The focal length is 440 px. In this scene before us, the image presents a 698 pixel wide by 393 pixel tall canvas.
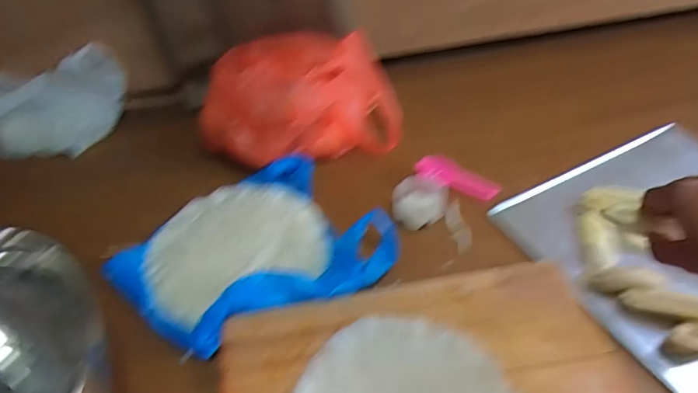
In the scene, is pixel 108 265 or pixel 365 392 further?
pixel 108 265

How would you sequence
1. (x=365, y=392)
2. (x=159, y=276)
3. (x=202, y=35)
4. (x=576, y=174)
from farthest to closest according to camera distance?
(x=202, y=35), (x=576, y=174), (x=159, y=276), (x=365, y=392)

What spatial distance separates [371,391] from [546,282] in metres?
0.208

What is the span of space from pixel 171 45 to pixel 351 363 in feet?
1.986

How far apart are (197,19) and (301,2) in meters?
0.202

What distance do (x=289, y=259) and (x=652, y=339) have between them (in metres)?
0.379

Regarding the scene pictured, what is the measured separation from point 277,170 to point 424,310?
11.78 inches

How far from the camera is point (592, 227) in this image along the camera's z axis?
50.6 cm

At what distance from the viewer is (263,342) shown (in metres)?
0.431

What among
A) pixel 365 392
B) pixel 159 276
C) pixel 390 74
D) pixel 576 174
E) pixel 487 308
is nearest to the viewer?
pixel 365 392

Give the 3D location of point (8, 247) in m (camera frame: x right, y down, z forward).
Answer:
(-0.261, 0.039, 0.340)

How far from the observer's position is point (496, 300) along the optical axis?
0.439m

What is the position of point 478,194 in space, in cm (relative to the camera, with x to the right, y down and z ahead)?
(17.0, -0.3, 58.3)

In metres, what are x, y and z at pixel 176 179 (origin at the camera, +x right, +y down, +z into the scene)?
(-0.274, -0.027, 0.705)

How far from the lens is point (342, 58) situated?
65.7 cm

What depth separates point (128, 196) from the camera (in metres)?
0.637

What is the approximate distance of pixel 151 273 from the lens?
1.715 ft

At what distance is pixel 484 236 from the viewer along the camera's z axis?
0.538 metres

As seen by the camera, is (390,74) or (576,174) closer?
(576,174)

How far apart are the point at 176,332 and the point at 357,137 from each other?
13.91 inches

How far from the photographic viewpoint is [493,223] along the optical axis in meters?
0.552

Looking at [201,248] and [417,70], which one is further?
[417,70]

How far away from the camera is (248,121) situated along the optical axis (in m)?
0.585
